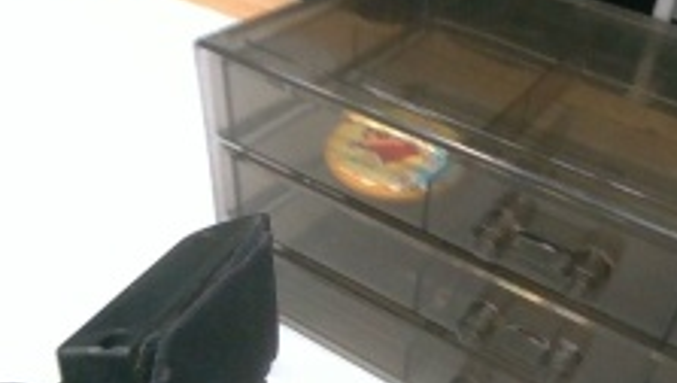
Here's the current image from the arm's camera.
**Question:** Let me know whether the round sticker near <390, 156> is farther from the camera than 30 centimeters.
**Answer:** No.

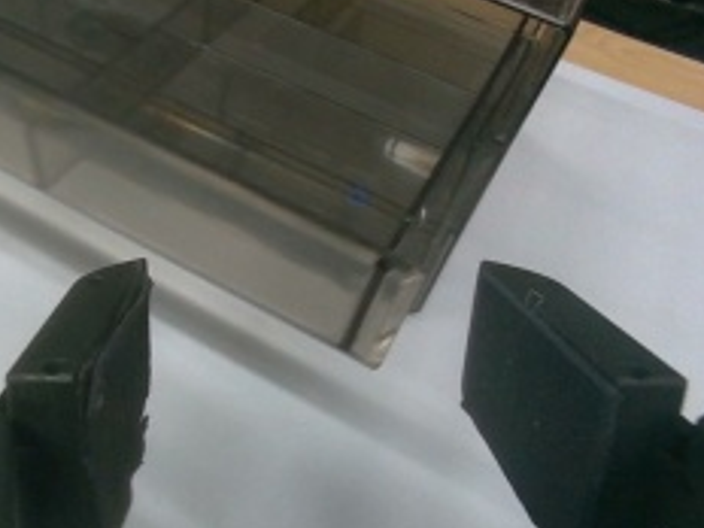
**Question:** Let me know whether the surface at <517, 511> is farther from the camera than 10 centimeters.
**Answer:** Yes.

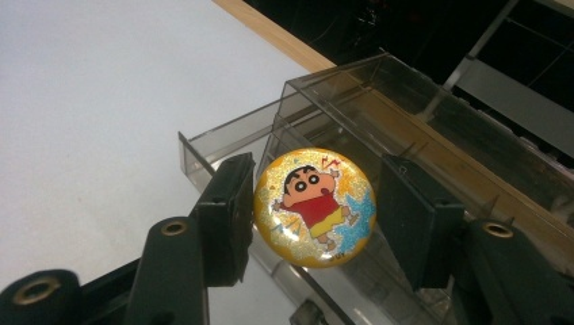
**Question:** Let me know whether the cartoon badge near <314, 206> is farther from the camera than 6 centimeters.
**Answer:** Yes.

